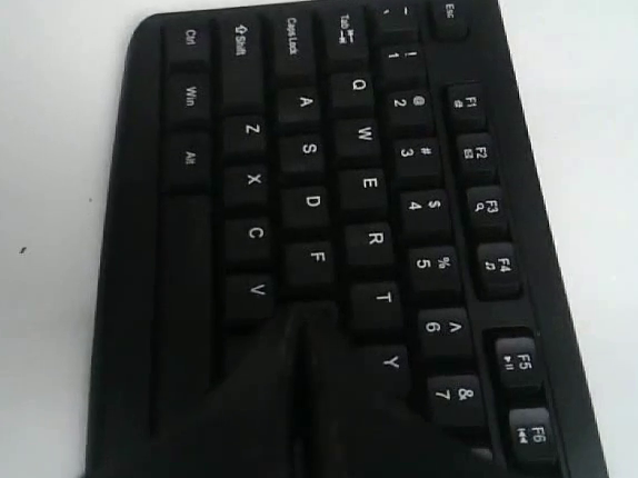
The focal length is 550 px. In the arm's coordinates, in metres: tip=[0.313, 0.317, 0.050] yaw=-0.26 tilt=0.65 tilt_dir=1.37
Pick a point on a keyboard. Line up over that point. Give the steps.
Keyboard: pixel (319, 151)
Going straight down, the gripper lands at: (301, 383)
Offset right in the image ≈ 0.006 m
Offset up in the image ≈ 0.076 m
Image right, in the arm's axes = (cos(yaw), sin(yaw)) = (cos(-0.26), sin(-0.26)) = (0.966, -0.257)
Image up, in the arm's axes = (-sin(yaw), cos(yaw)) = (0.257, 0.966)
Move = offset right * image right + offset up * image up = 0.006 * (0.966, -0.257) + 0.076 * (0.257, 0.966) = (0.025, 0.072) m
Target = tip + move = (0.313, 0.317) + (0.025, 0.072) = (0.338, 0.389) m
Distance to move = sqrt(0.025^2 + 0.072^2) = 0.076 m
Lined up to begin with (within 0.02 m)? 0.076 >= 0.02, so no
